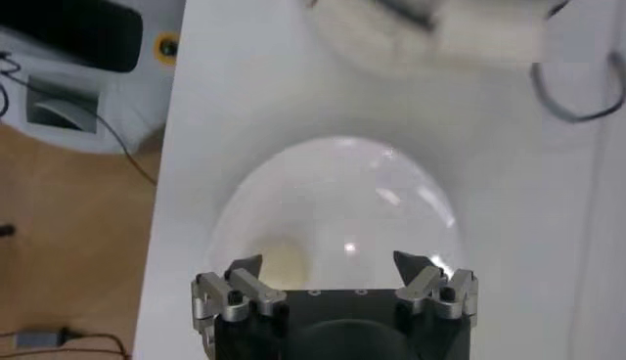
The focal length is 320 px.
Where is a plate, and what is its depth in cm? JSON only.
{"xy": [333, 196], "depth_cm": 40.1}
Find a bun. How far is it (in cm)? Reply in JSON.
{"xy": [285, 262], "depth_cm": 39.5}
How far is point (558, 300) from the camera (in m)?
0.456
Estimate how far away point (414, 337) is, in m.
0.135
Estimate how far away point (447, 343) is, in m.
0.133
